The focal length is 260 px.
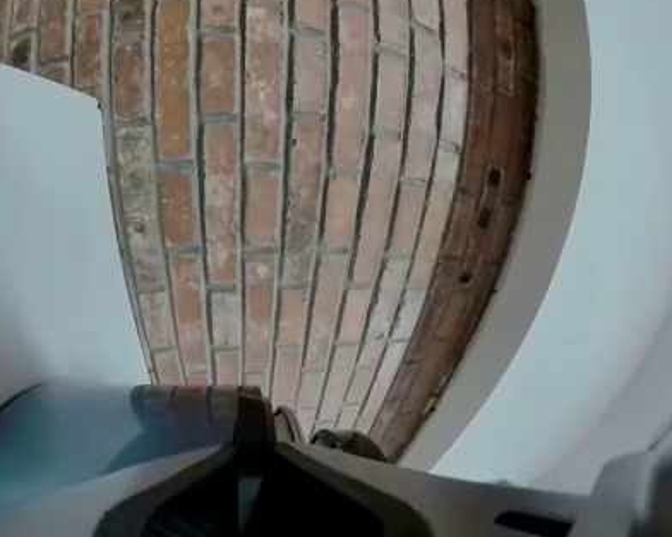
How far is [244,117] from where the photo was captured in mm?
310

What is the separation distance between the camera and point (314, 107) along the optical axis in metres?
0.337

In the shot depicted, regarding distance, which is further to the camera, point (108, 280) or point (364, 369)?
point (364, 369)

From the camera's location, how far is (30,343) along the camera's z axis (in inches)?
4.36

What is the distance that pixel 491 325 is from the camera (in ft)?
1.719

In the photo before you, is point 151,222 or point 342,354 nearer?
point 151,222

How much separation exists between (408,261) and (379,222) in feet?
0.311

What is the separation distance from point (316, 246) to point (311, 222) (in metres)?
0.038

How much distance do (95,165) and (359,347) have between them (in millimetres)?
525

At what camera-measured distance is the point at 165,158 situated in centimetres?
28.6

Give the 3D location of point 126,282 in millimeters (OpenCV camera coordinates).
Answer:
(-312, 10, 309)

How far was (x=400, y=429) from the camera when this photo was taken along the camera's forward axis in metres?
0.685

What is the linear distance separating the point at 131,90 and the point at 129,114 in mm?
33

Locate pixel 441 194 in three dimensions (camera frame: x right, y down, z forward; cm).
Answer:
(17.8, -12.4, 44.9)

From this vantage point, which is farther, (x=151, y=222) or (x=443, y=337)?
(x=443, y=337)

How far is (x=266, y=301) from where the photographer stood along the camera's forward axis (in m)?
0.405

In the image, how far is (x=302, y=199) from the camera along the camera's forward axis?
1.225ft

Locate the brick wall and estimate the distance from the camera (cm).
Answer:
[261, 136], 32.5 cm
